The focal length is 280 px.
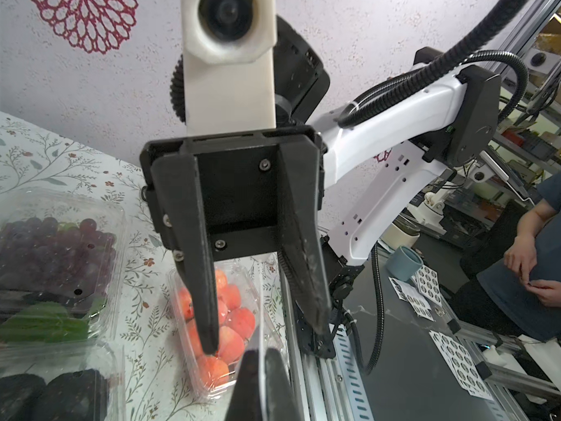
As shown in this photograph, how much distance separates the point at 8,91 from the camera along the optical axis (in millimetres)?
583

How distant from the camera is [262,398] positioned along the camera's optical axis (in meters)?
0.067

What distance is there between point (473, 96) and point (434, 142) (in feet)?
0.200

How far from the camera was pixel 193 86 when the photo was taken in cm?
13.4

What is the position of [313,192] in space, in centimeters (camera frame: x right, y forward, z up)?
(1.5, 13.2, 0.8)

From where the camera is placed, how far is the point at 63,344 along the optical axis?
0.255 meters

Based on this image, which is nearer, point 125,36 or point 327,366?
point 327,366

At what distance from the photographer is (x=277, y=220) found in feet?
0.508

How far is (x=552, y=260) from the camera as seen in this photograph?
0.989 m

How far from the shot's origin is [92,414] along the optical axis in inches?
8.72

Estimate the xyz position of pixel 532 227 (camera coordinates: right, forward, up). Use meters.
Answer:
(0.956, 1.097, -0.059)

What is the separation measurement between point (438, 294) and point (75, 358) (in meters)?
0.928

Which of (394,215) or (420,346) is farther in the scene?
(420,346)

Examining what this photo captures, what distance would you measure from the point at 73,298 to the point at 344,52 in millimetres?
634

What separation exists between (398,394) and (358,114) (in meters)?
0.493

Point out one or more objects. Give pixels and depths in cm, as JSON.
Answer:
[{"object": "purple-fruit box", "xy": [41, 253], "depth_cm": 29.6}]

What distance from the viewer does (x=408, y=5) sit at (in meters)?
0.575

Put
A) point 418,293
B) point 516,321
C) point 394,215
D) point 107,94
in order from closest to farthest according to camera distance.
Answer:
point 394,215
point 107,94
point 418,293
point 516,321
